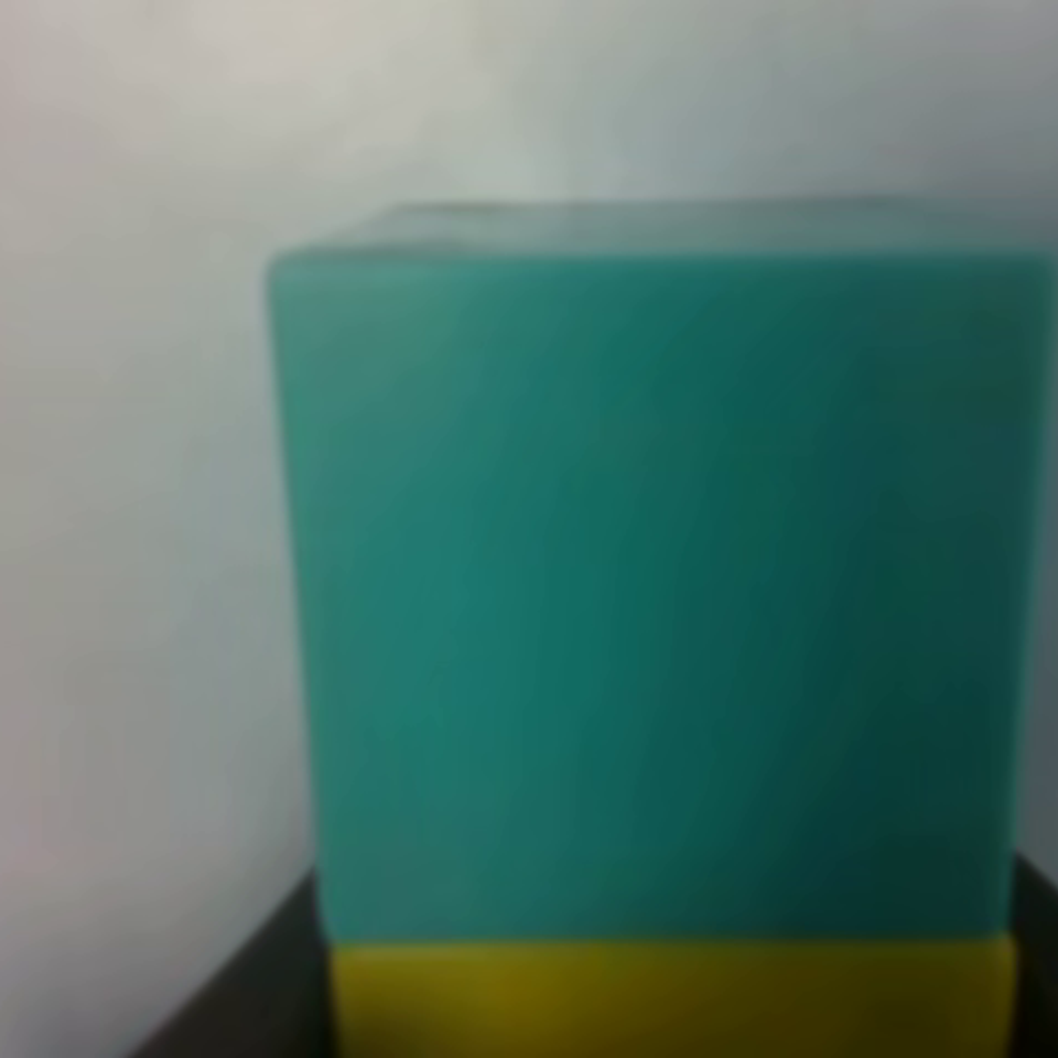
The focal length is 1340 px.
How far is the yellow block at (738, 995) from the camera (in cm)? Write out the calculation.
True size: about 4.7 cm
Edges: (333, 995), (1012, 995)
Size in pixels = 1012 - 333 = 679 px
Distance from the camera = focal length * true size / size in pixels = 1340 * 4.7 / 679 = 9.3 cm
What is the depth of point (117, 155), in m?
0.100
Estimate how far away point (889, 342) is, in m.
0.077
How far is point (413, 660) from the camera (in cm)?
8.3
